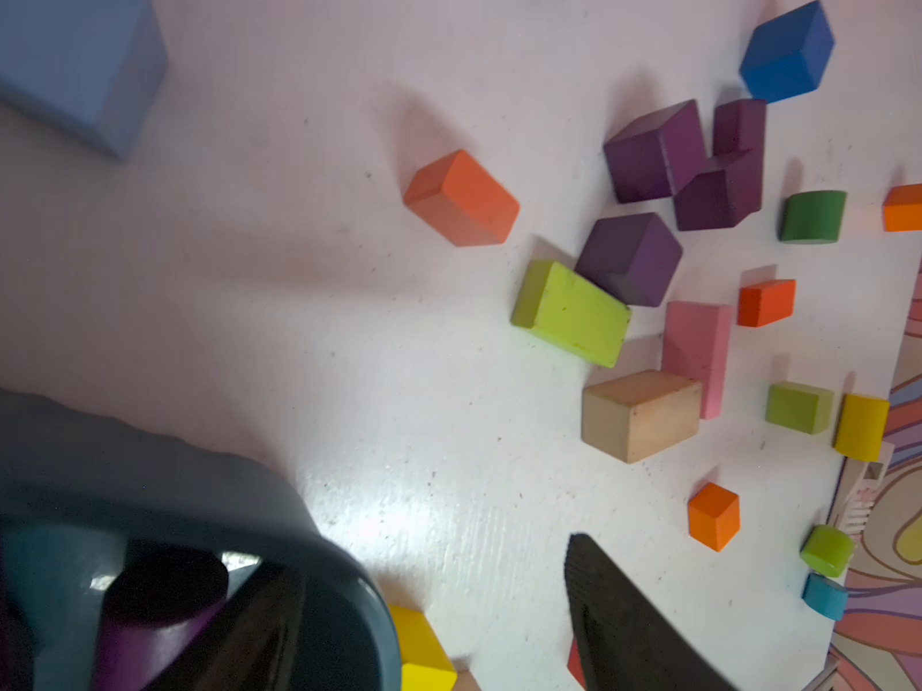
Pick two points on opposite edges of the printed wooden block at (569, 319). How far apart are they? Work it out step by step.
Physical size ≈ 3.1 cm
Endpoints: (557, 346), (587, 281)
Size in pixels = √((587 − 557)² + (346 − 281)²) = 72 px
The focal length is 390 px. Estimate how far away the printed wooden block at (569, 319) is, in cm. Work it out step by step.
Distance from the camera = focal length × physical size ÷ size in pixels = 390 × 3.1 ÷ 72 = 16.8 cm
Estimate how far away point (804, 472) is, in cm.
37.4
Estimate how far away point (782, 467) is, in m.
0.348
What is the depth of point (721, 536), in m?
0.266
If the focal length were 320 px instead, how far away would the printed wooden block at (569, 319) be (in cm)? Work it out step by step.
Distance from the camera = focal length × physical size ÷ size in pixels = 320 × 3.1 ÷ 72 = 13.8 cm
